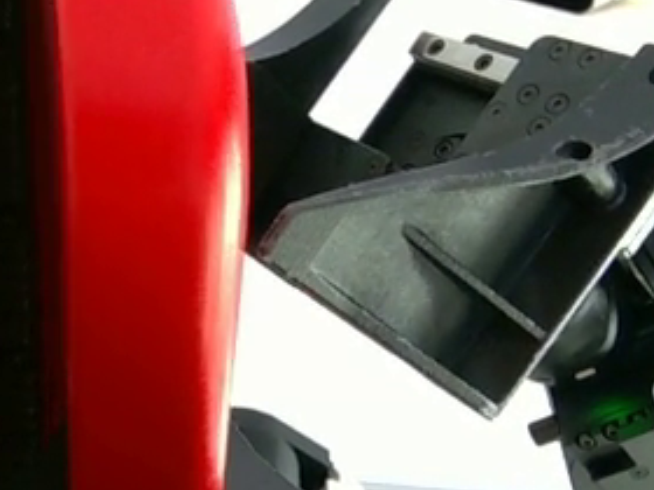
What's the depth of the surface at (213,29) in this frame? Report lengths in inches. 2.7 inches.
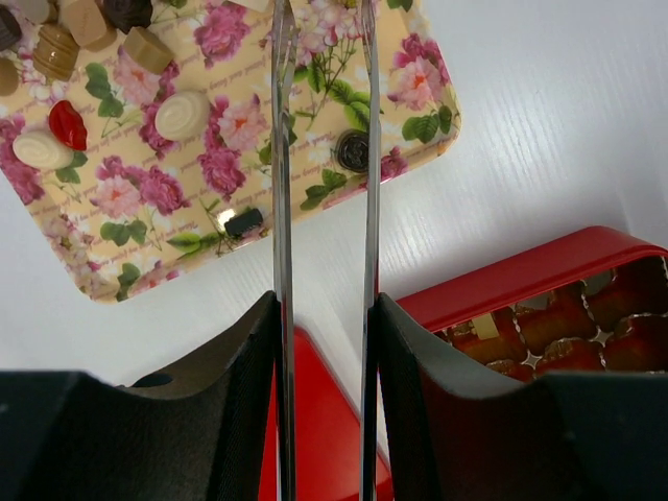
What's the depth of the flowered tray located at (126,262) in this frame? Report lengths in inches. 12.1 inches.
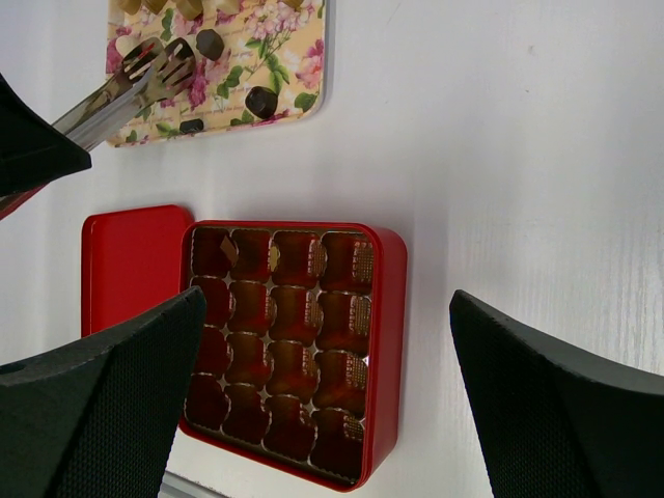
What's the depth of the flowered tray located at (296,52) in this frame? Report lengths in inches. 14.3 inches.
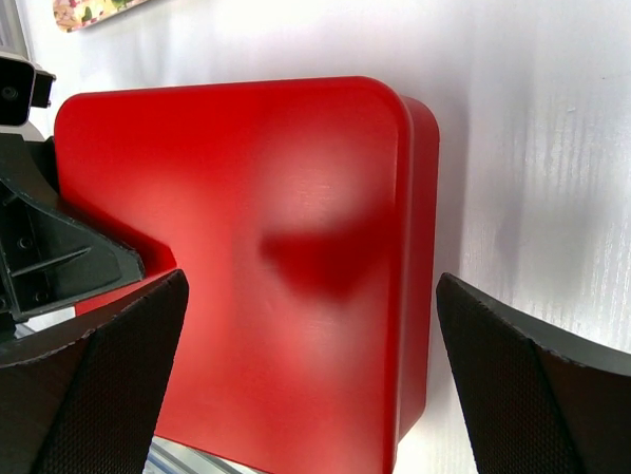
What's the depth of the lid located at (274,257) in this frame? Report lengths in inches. 6.8 inches.
